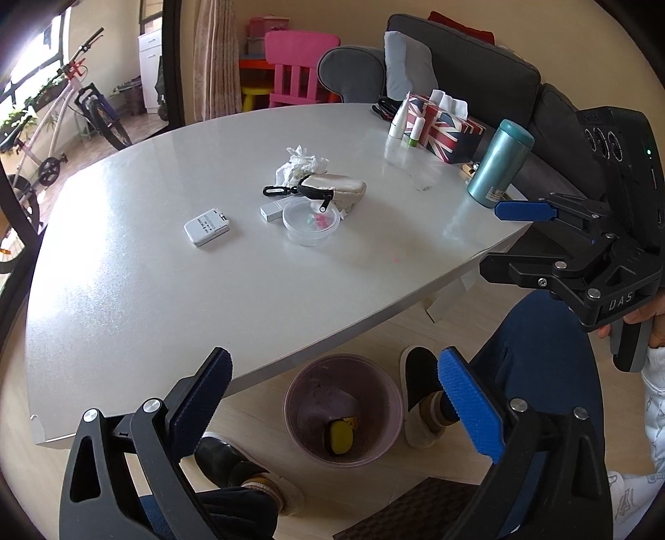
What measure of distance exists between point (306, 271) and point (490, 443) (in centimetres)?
21.7

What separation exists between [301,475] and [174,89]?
1.83 m

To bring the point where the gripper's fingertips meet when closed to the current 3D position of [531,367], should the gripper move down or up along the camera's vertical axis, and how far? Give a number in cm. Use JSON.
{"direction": "down", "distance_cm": 6.6}

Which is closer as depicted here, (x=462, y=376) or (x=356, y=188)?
(x=462, y=376)

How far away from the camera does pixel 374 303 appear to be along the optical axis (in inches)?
9.56

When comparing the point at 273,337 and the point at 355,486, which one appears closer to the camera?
the point at 273,337

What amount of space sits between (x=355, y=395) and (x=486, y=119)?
1310mm

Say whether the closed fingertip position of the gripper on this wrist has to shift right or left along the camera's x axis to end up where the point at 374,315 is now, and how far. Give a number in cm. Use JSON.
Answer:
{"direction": "right", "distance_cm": 3.6}

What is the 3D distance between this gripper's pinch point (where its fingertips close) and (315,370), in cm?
37.7

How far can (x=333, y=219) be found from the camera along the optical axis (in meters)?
0.27

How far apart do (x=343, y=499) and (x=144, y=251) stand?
2.132 feet

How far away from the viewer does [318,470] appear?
49.1cm

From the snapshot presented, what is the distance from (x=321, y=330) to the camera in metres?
0.22

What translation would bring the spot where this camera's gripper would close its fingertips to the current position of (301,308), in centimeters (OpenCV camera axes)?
(-3.1, -1.0, 9.7)

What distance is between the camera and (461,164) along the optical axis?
1.554 feet

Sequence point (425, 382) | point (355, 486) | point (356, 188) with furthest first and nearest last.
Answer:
1. point (425, 382)
2. point (355, 486)
3. point (356, 188)

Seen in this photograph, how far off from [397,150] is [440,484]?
2.427 ft

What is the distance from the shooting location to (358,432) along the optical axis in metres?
0.54

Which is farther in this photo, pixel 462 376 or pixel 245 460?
pixel 245 460

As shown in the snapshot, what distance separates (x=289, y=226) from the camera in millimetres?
253

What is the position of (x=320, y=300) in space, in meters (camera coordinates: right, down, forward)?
(-0.014, 0.018, 0.236)

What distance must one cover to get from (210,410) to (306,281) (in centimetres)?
17.2

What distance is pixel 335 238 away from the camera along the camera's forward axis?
282 millimetres

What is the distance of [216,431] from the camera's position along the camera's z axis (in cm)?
50.0

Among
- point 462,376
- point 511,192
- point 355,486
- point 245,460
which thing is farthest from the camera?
point 355,486

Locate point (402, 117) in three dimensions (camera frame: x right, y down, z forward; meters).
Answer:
(0.137, -0.338, 0.435)

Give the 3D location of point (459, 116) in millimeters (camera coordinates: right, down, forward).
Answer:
(263, -352, 415)
